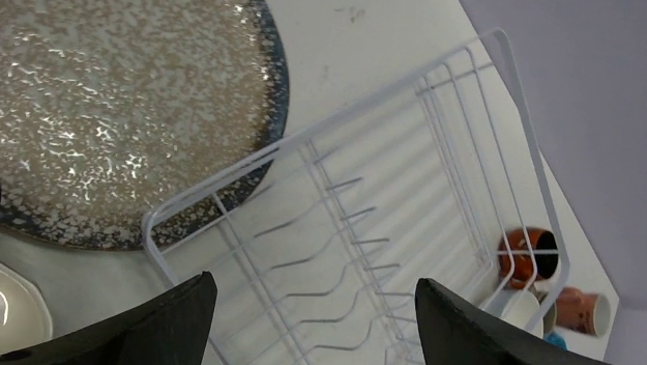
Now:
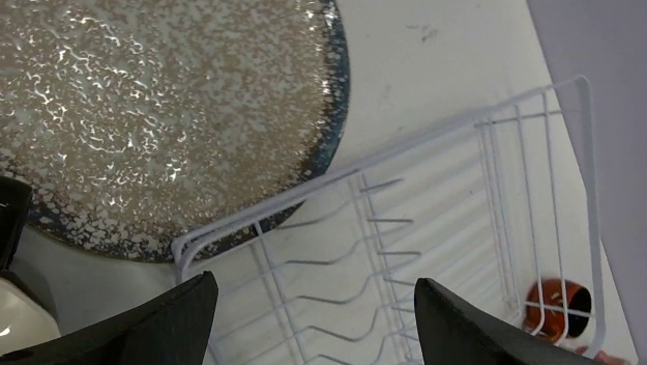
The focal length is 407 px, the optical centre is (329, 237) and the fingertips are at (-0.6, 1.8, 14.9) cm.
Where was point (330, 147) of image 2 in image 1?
[279, 127]
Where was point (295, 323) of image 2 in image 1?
[274, 296]
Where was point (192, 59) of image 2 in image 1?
[134, 61]
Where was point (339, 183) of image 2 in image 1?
[291, 156]
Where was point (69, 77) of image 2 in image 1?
[21, 90]
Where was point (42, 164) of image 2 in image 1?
[8, 172]
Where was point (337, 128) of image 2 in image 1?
[282, 108]
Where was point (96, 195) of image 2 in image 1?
[64, 195]
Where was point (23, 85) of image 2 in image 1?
out of view
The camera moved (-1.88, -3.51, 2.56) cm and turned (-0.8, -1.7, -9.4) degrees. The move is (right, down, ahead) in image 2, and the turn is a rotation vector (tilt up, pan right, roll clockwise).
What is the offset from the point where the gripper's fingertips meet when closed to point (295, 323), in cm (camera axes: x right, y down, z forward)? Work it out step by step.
Same point in image 1: (274, 296)
Lens distortion: small
Without the rotation = (274, 296) rotated by (0.8, 1.7, 9.4) degrees = (278, 281)
Disparity in y = 281 - 323 = -42 px
Pixels from centre = 281 - 237 = 44 px
Depth = (focal length * move down - pixels from centre * move ahead) / disparity = (407 * (-3.51) - 44 * 2.56) / (-42) = (-1428.57 - 112.64) / (-42) = -1541.21 / (-42) = 36.7 cm
Right of the camera = (x - centre x) * depth / focal length = (295 - 329) * 36.7 / 407 = -3.1 cm
Down from the camera = (y - centre y) * depth / focal length = (323 - 237) * 36.7 / 407 = 7.8 cm
Offset = (right, down, depth) - fingertips = (-3.1, 7.8, 36.7) - (-0.6, 1.8, 14.9) = (-2.5, 6.0, 21.8) cm
Would the fingertips close on that exact spot? no
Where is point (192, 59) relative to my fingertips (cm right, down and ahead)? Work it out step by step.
Same point in image 1: (134, 61)
Lens distortion: small
Without the rotation = (134, 61) rotated by (0.8, 1.7, 9.4) degrees = (179, 28)
Disparity in y = 28 - 59 = -31 px
Pixels from centre = 28 - 237 = -209 px
Depth = (focal length * move down - pixels from centre * move ahead) / disparity = (407 * (-3.51) - (-209) * 2.56) / (-31) = (-1428.57 - (-535.04)) / (-31) = -893.53 / (-31) = 28.8 cm
Right of the camera ~ -9.9 cm
Down from the camera ~ -12.7 cm
Offset = (right, down, depth) - fingertips = (-9.9, -12.7, 28.8) - (-0.6, 1.8, 14.9) = (-9.3, -14.5, 13.9) cm
Would the fingertips close on that exact spot? no
